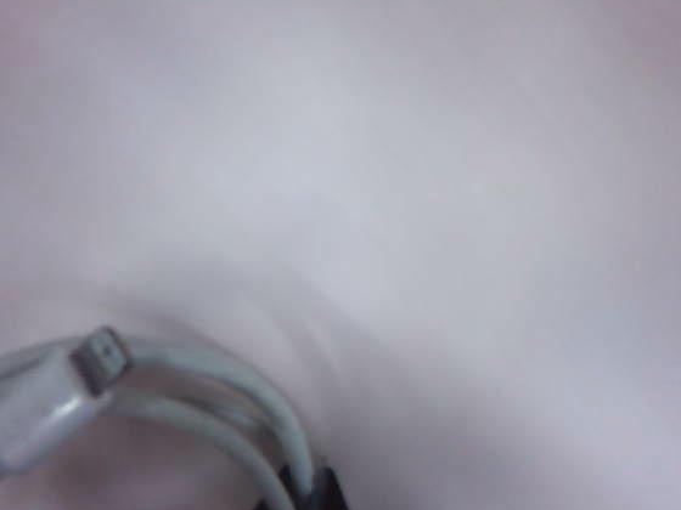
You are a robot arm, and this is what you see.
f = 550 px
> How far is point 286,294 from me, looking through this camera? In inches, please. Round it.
4 in.
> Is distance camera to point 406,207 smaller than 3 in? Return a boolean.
False
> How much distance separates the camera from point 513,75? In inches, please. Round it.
It's about 4 in away.
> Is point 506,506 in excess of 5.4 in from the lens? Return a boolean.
False
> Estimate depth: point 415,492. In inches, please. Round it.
Depth: 4 in.
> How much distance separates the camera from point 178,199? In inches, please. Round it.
4 in.
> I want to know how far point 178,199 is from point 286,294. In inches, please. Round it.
~1 in
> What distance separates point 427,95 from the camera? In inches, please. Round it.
I'd say 4 in.
